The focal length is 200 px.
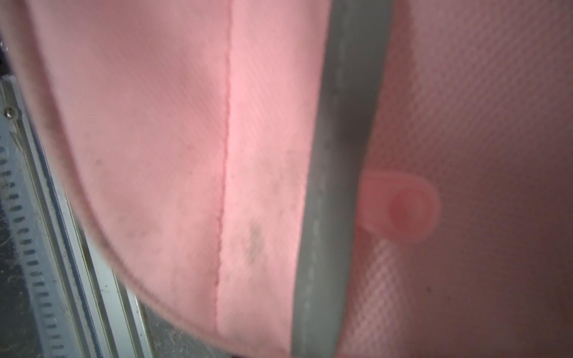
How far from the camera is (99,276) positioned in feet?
0.65

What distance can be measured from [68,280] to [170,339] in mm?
120

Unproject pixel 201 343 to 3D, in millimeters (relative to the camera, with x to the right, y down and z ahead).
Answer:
(-67, 143, 185)

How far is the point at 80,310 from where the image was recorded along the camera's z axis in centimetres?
20.3

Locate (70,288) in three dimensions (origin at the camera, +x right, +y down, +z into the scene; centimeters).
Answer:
(-20.7, 10.3, 20.2)

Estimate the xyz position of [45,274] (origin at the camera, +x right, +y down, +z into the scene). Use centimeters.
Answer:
(-23.5, 9.2, 20.5)

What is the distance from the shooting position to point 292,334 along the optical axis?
0.06 m

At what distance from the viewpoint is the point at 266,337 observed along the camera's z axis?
0.208ft

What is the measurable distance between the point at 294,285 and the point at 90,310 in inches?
10.05

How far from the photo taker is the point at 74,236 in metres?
0.20

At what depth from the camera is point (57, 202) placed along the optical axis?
0.639 ft

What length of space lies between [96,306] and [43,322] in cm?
7.2

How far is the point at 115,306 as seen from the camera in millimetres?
198

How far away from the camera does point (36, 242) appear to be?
0.20m

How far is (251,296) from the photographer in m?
0.07
